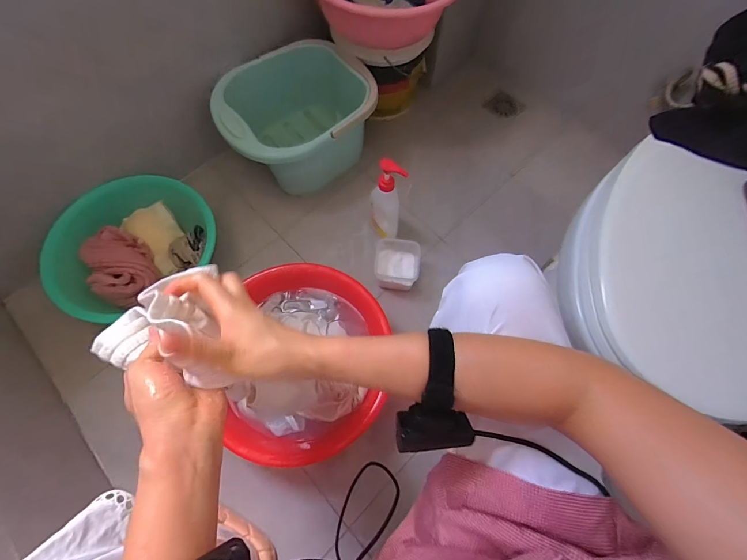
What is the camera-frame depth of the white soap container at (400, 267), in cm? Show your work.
Edges: (398, 238), (398, 290)
Physical size across the line of sight ≈ 12.5 cm
Size in pixels = 290 − 238 = 52 px
Focal length ≈ 350 px
Depth = focal length × physical size / size in pixels = 350 × 12.5 / 52 = 84.1 cm
